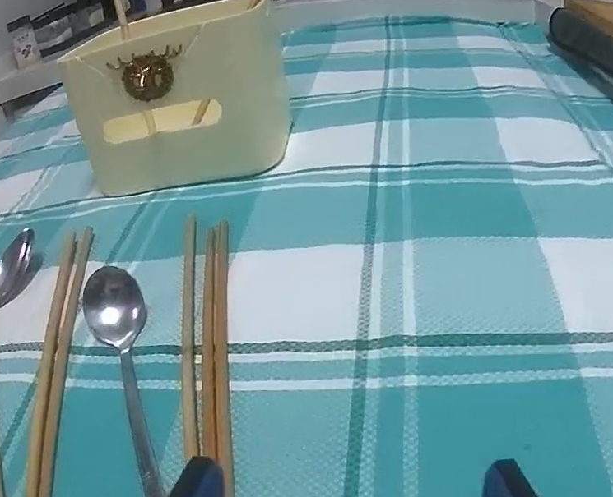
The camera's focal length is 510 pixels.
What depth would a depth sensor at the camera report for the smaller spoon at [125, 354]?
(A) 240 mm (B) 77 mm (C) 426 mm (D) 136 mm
A
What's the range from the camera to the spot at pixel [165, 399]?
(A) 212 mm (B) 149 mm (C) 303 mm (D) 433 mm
A
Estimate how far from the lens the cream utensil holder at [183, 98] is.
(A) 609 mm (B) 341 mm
B
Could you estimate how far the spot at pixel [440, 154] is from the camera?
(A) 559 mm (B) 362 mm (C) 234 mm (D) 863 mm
B
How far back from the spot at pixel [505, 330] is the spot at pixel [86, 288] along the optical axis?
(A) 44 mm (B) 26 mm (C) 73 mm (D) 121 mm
A
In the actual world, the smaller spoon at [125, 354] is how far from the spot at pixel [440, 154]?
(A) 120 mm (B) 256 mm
B
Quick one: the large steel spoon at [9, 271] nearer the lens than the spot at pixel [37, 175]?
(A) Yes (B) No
A
